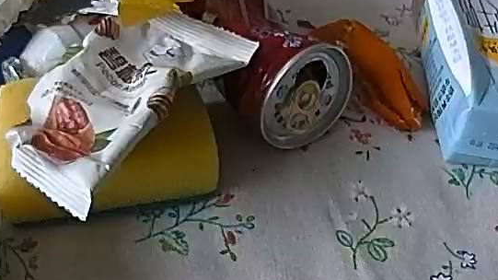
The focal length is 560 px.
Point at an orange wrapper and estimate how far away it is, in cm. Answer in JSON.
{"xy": [380, 71], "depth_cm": 25.2}
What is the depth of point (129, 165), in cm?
19.9
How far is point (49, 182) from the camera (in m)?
0.172
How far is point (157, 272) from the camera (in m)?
0.203
